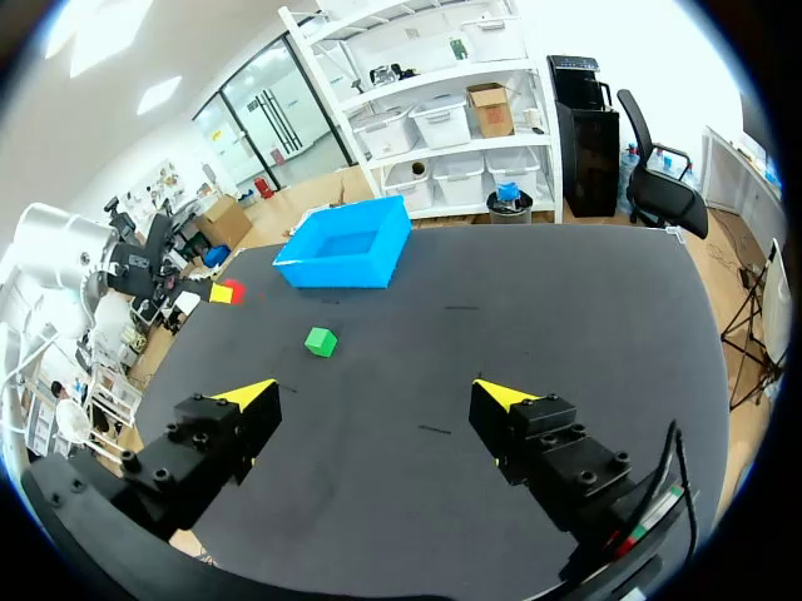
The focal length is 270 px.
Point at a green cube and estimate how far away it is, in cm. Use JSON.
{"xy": [321, 339], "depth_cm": 35.5}
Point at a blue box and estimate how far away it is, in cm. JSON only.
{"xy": [347, 246], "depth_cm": 54.1}
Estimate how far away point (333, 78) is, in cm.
236.5
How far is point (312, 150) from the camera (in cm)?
340.3
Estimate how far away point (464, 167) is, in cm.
142.3
